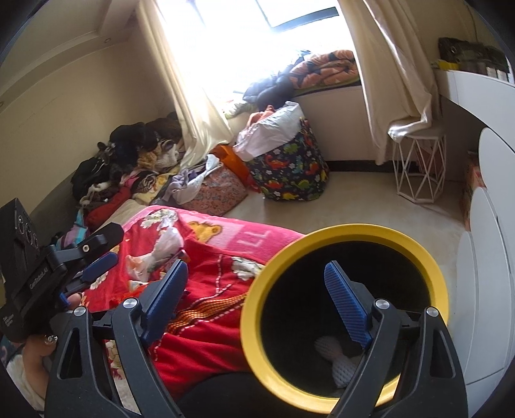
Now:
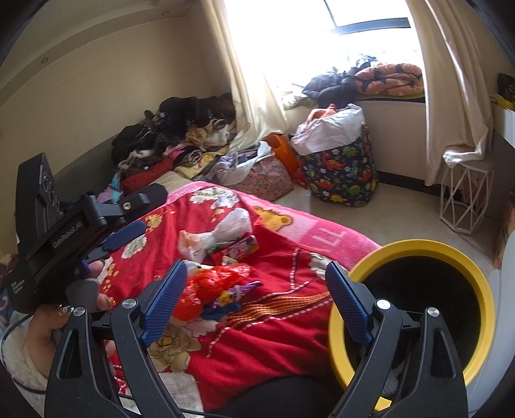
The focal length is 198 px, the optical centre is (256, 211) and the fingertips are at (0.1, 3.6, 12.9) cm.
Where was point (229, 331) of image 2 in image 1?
[166, 335]
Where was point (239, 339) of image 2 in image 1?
[174, 342]
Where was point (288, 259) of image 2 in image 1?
[215, 266]
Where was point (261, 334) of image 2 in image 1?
[193, 336]
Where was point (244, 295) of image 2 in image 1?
[178, 304]
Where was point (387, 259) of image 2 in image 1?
[306, 250]
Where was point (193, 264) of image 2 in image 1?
[137, 283]
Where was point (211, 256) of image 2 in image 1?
[152, 274]
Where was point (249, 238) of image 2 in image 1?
[181, 252]
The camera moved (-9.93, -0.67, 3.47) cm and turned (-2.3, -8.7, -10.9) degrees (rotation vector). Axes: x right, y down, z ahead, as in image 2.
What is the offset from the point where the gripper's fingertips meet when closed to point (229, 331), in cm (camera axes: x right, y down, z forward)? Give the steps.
In image 1: (166, 335)
Lens distortion: too large to triangulate
Depth by eye ≈ 23.4 cm
Right of the camera ≈ -3.7 cm
Down from the camera ≈ 16.5 cm
From the fingertips = (right, down, depth) - fingertips = (-3.7, 16.5, 23.4) - (0.1, 3.6, 12.9) = (-3.8, 12.9, 10.5) cm
Is that point where the fingertips would close? no
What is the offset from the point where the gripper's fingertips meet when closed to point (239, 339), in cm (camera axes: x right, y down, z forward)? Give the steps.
In image 1: (174, 342)
Lens distortion: too large to triangulate
Depth by eye ≈ 22.4 cm
Right of the camera ≈ -2.3 cm
Down from the camera ≈ 17.3 cm
From the fingertips = (right, down, depth) - fingertips = (-2.3, 17.3, 22.4) - (0.1, 3.6, 12.9) = (-2.4, 13.7, 9.5) cm
Is that point where the fingertips would close? no
